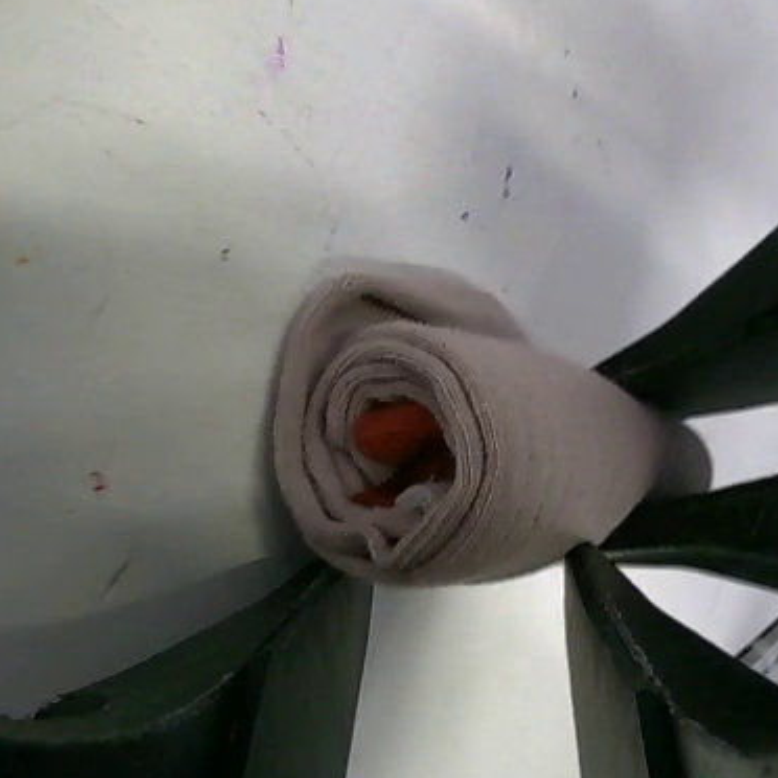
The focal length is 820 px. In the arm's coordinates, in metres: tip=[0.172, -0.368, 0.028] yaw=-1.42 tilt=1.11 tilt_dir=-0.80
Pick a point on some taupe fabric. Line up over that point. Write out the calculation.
Taupe fabric: pixel (561, 452)
Spot straight below the gripper: (382, 531)
Gap right in the image ≈ -0.008 m (measured in the arm's xy plane; from this camera angle, the point appears right of the landing spot)
Gap up in the image ≈ 0.027 m
Image right, in the arm's axes = (cos(yaw), sin(yaw)) = (cos(-1.42), sin(-1.42)) = (0.150, -0.989)
Image up, in the arm's axes = (-sin(yaw), cos(yaw)) = (0.989, 0.150)
Move = gap right * image right + gap up * image up = -0.008 * (0.150, -0.989) + 0.027 * (0.989, 0.150) = (0.026, 0.012) m
Goal = tip + move = (0.172, -0.368) + (0.026, 0.012) = (0.198, -0.356) m
Length of the move = sqrt(0.026^2 + 0.012^2) = 0.029 m
Lined up before moving (within 0.02 m)? 0.029 >= 0.02, so no
